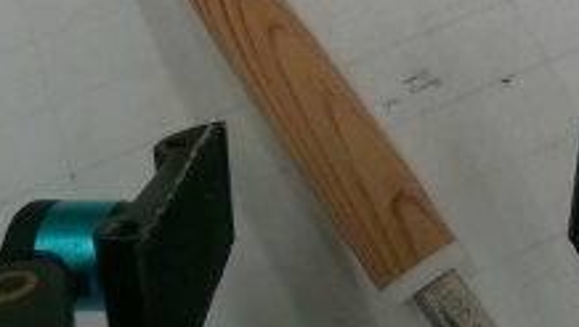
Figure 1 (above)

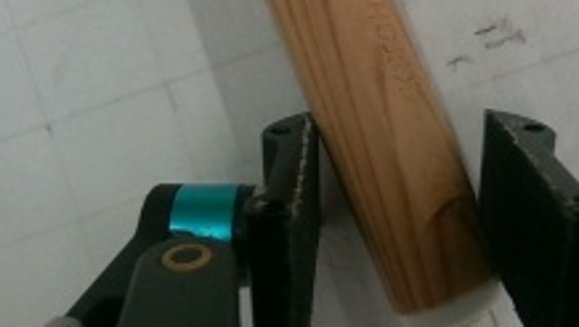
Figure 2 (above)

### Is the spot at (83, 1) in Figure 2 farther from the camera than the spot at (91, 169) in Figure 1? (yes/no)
no

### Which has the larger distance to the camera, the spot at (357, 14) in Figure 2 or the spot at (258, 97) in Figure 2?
the spot at (258, 97) in Figure 2

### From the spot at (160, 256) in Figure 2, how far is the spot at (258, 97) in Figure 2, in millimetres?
50 millimetres

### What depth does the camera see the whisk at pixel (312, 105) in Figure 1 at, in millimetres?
120 millimetres

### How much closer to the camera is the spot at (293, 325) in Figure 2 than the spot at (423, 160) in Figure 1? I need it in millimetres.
65 millimetres

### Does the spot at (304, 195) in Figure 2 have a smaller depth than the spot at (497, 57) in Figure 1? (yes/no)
yes

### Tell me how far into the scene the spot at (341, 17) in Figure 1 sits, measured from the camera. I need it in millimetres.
148 millimetres

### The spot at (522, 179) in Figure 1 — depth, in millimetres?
132 millimetres

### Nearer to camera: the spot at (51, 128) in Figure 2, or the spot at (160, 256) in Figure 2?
the spot at (160, 256) in Figure 2

